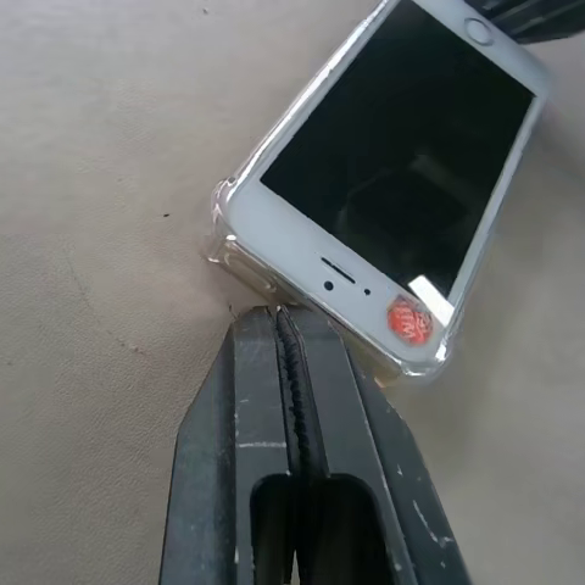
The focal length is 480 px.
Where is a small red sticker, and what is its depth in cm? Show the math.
Position in the image: (410, 322)
Edges: (390, 304), (429, 338)
Size in the image = √((429 − 390)² + (338 − 304)²) = 52 px
Actual size ≈ 1.1 cm
Distance from the camera = focal length × actual size ÷ size in the image = 480 × 1.1 ÷ 52 = 10.2 cm
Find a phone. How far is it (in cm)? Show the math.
Position in the image: (365, 204)
Edges: (298, 97), (492, 227)
Size in the image = √((492 − 298)² + (227 − 97)²) = 234 px
Actual size ≈ 5.8 cm
Distance from the camera = focal length × actual size ÷ size in the image = 480 × 5.8 ÷ 234 = 11.9 cm
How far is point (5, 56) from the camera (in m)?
0.113
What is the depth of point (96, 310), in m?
0.098
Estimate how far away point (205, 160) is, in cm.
11.7
